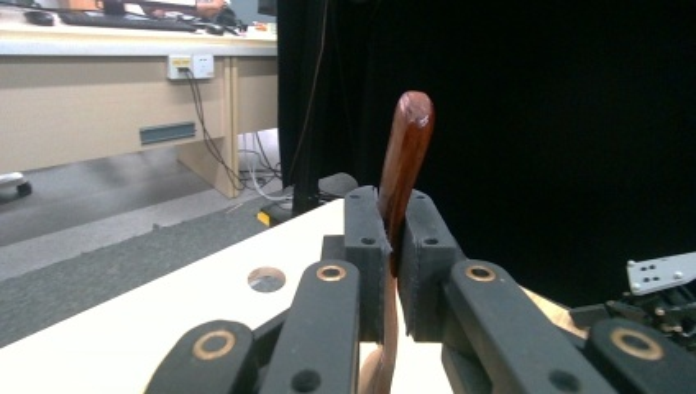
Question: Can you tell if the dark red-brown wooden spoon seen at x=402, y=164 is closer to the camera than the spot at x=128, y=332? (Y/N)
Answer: Y

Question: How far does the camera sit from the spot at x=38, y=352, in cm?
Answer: 32.7 centimetres

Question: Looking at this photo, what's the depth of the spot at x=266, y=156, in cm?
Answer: 188.5 centimetres

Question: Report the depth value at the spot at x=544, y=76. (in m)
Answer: 0.982 metres

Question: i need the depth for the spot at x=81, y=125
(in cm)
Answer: 117.1 centimetres

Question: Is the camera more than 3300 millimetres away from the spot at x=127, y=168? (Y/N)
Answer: N

